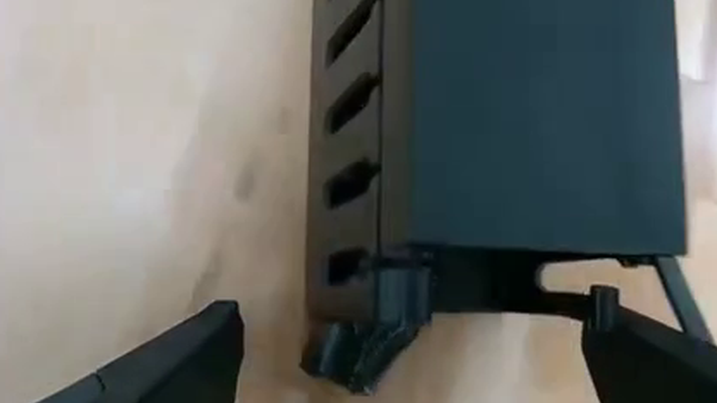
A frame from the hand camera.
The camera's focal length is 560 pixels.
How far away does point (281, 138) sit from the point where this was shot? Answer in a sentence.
The distance from the camera to point (281, 138) comes out to 12.5 centimeters.

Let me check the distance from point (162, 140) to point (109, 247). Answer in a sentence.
Measured in 3D, the distance from point (162, 140) to point (109, 247) is 2.4 centimeters.

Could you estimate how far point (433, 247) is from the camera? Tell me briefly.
The distance from the camera to point (433, 247) is 7.9 centimeters.

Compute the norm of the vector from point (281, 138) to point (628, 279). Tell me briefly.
Point (281, 138) and point (628, 279) are 10.2 centimeters apart.

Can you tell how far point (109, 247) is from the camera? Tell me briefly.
Point (109, 247) is at a depth of 10.9 centimeters.

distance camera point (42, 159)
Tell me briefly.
From the lens, point (42, 159) is about 10.8 centimeters away.

